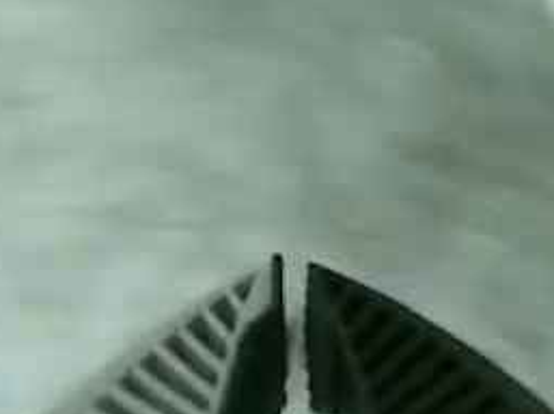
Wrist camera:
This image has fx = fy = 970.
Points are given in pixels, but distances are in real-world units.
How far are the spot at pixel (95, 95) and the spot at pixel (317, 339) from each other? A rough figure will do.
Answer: Around 6 cm, point to point.
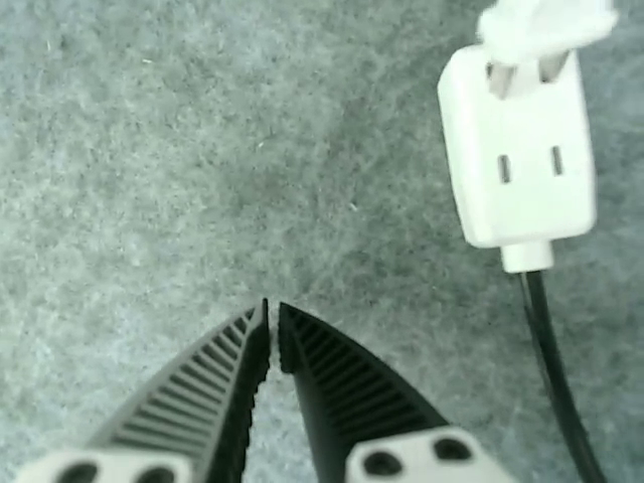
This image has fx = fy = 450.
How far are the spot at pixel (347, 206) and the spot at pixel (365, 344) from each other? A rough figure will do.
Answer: Around 4 cm, point to point.
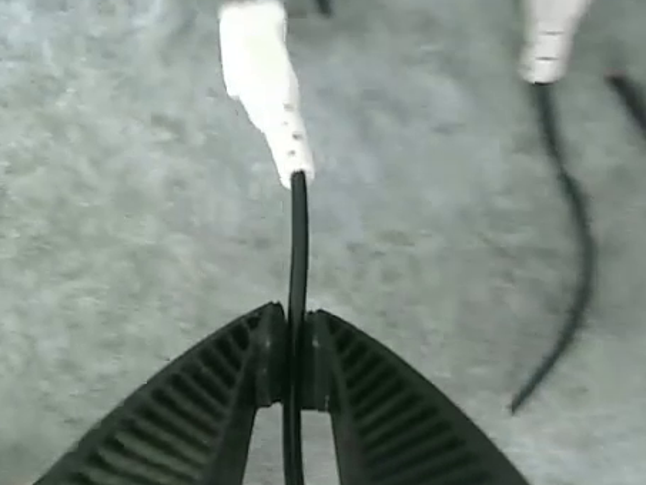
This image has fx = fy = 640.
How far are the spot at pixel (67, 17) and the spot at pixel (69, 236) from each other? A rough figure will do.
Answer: Around 7 cm, point to point.
